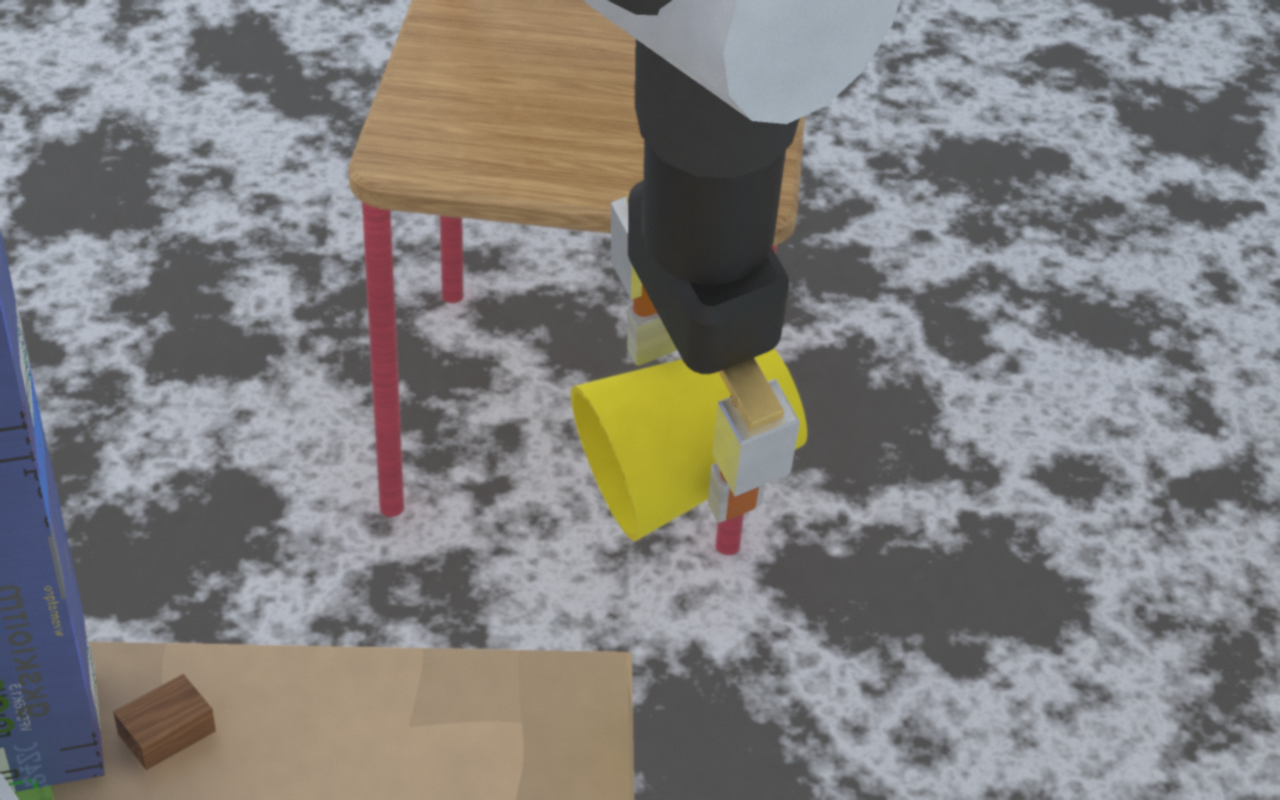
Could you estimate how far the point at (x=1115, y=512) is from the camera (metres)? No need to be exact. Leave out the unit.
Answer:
2.3
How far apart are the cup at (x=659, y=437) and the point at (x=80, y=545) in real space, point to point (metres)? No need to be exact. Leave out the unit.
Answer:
1.5
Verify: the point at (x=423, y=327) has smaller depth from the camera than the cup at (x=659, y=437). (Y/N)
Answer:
N
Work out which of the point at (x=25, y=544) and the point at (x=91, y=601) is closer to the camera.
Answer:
point at (x=25, y=544)
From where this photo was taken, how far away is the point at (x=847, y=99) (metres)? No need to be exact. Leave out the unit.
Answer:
2.9
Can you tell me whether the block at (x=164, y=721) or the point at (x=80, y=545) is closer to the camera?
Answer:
block at (x=164, y=721)
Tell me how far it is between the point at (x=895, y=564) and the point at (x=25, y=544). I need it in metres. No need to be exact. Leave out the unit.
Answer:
1.6
